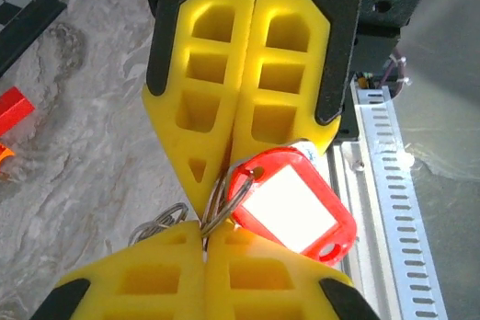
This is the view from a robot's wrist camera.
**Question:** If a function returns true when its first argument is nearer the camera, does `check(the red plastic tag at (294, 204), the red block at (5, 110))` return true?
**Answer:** yes

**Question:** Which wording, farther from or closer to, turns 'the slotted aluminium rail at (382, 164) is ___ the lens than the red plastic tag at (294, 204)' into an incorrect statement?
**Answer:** closer to

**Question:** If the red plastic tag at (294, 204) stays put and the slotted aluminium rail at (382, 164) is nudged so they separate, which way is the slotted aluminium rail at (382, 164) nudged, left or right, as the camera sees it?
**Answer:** right

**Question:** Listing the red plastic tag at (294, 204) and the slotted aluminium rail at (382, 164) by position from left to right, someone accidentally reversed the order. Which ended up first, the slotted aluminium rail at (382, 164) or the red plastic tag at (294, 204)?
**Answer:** the slotted aluminium rail

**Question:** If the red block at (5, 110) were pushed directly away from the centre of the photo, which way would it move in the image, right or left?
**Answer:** left

